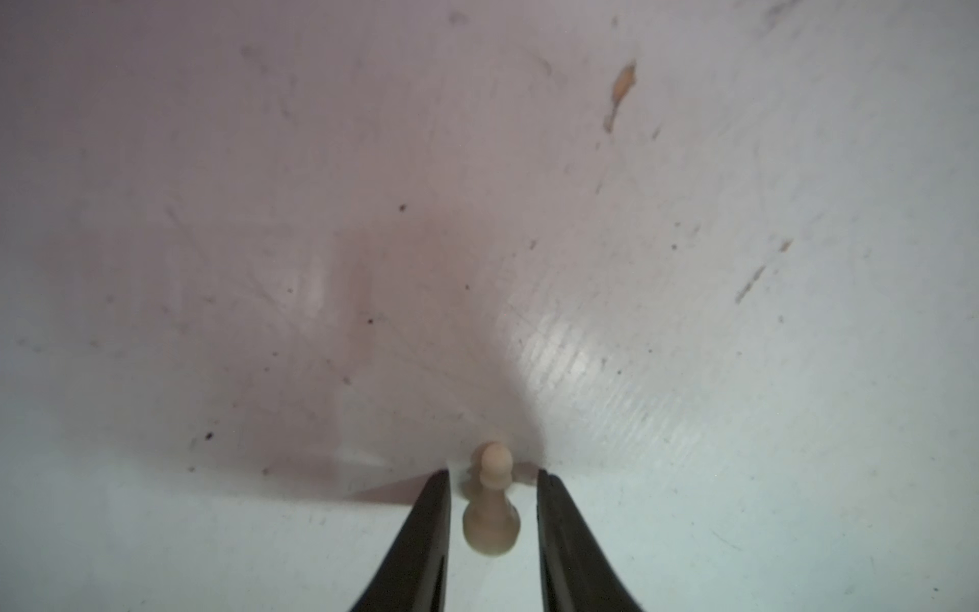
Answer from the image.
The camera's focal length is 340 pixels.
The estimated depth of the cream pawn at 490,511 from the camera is 9.6 centimeters.
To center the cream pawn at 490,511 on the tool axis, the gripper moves 0.0 centimeters to the left and 0.5 centimeters down.
